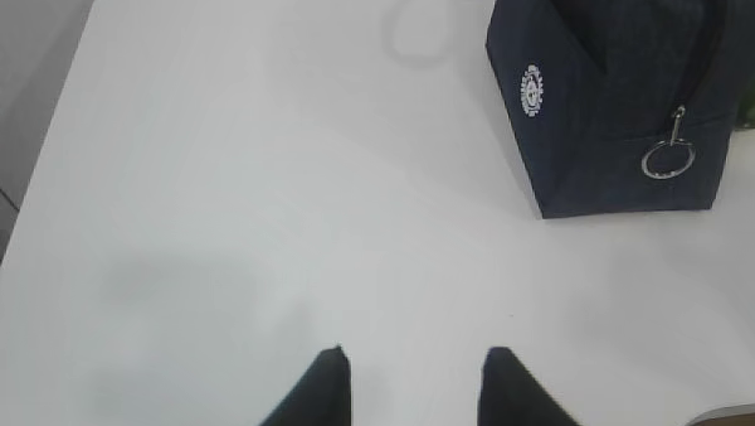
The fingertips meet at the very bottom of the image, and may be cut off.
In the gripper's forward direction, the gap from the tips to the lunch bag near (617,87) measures 10.3 inches.
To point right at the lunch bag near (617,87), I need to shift 4.6 inches to the right and 0.9 inches up.
